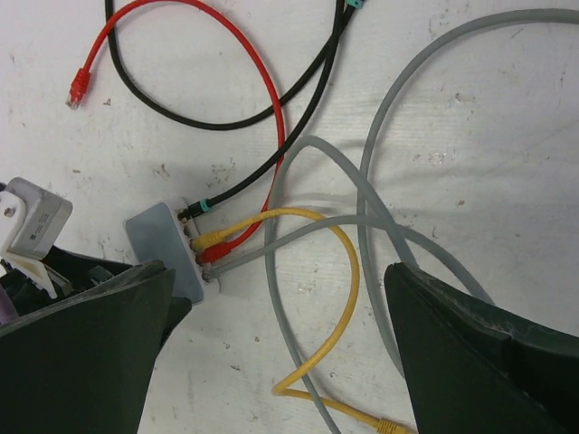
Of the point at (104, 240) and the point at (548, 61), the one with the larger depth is the point at (104, 240).
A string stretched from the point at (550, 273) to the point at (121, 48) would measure 414 mm.
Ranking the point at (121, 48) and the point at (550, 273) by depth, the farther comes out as the point at (121, 48).
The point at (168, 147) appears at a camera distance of 378 mm.
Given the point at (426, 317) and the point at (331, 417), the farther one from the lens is the point at (331, 417).
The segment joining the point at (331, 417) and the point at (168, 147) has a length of 295 mm.
